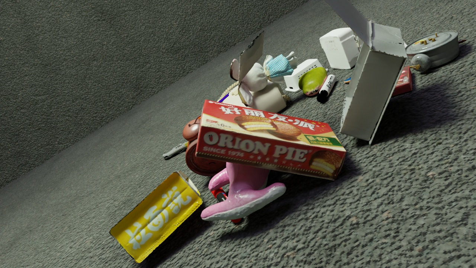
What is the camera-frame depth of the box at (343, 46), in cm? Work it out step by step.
Edges: (320, 43), (362, 43)
True size across the view ~ 12.2 cm
Size in pixels = 362 - 320 = 42 px
Focal length ~ 340 px
Distance = focal length * true size / size in pixels = 340 * 12.2 / 42 = 98.8 cm
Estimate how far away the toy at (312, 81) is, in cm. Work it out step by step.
Edges: (322, 66), (306, 95)
True size across the view ~ 9.1 cm
Size in pixels = sqrt((322 - 306)**2 + (95 - 66)**2) = 33 px
Distance = focal length * true size / size in pixels = 340 * 9.1 / 33 = 93.8 cm
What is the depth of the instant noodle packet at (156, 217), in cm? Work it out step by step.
Edges: (123, 247), (193, 183)
True size across the view ~ 20.1 cm
Size in pixels = sqrt((193 - 123)**2 + (247 - 183)**2) = 95 px
Distance = focal length * true size / size in pixels = 340 * 20.1 / 95 = 71.9 cm
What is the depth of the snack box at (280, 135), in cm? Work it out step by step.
Edges: (199, 127), (346, 154)
True size across the view ~ 25.4 cm
Size in pixels = sqrt((346 - 199)**2 + (154 - 127)**2) = 149 px
Distance = focal length * true size / size in pixels = 340 * 25.4 / 149 = 58.0 cm
